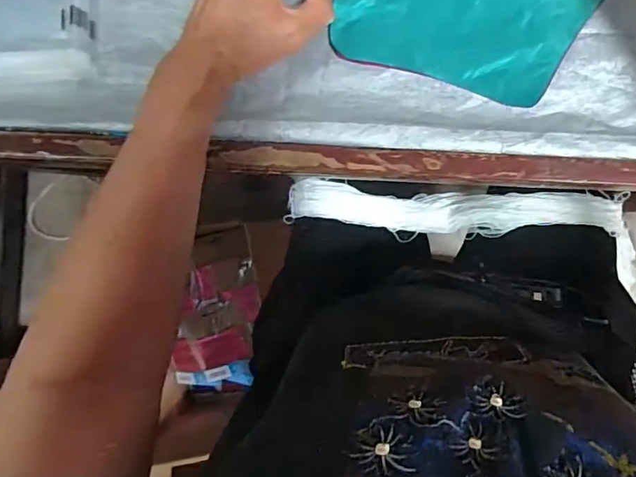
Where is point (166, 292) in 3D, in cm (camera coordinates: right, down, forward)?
(-9.9, 3.5, 36.4)

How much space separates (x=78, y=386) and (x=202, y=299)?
720mm

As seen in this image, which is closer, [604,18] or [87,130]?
[604,18]

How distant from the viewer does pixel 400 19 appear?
373mm

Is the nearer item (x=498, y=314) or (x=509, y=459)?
(x=509, y=459)

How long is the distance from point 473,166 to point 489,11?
5.14 inches

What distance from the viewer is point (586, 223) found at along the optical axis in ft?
1.639

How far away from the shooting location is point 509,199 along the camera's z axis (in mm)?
535

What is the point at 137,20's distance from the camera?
1.349ft

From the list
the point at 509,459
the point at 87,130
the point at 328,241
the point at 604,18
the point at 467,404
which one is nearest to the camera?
the point at 509,459

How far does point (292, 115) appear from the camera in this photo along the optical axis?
0.384m

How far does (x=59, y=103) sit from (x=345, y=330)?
311mm

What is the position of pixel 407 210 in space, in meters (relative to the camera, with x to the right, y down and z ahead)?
(0.107, -0.033, 0.568)

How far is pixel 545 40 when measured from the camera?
0.346m

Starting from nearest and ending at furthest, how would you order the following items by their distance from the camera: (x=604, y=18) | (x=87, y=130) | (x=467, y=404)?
1. (x=467, y=404)
2. (x=604, y=18)
3. (x=87, y=130)

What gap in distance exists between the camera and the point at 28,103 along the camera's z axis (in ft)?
1.416

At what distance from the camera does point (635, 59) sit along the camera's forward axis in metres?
0.333

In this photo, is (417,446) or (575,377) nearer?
(417,446)

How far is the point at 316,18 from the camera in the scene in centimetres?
35.7

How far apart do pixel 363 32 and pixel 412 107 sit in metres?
0.072

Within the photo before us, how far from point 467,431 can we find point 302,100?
0.861 ft

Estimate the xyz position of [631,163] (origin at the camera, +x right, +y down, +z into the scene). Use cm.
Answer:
(23.5, -5.6, 33.0)

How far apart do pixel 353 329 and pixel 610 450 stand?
289mm
